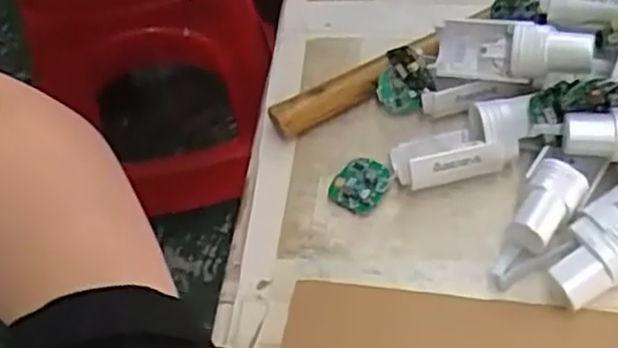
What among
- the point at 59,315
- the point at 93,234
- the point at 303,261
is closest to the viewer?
the point at 59,315

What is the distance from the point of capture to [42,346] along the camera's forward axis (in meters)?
0.25

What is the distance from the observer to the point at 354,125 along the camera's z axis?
43.4cm

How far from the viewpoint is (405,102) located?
0.43 meters

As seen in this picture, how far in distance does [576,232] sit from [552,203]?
0.064 ft

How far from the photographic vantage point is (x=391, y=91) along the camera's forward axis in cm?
42.5

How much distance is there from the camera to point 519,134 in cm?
38.2

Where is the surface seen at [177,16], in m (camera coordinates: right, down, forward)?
(-0.167, -0.204, 0.943)

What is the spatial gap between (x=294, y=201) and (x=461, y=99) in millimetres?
114

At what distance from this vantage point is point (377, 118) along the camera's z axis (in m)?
0.43

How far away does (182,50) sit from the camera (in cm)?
99.9

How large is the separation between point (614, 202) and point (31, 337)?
10.24 inches

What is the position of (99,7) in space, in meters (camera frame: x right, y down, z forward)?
(-0.276, -0.224, 0.989)

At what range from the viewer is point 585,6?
1.308ft

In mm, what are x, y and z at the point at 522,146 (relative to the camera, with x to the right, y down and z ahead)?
(120, -15, 390)

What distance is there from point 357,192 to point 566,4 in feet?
0.54

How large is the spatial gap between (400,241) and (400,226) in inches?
0.43

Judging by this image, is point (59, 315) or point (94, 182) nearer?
point (59, 315)

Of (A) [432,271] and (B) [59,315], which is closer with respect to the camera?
(B) [59,315]

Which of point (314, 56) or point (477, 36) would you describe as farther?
point (314, 56)

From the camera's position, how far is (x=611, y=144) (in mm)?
354

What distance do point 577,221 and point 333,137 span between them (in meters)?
0.15

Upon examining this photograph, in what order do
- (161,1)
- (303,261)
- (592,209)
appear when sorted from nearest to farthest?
(592,209)
(303,261)
(161,1)
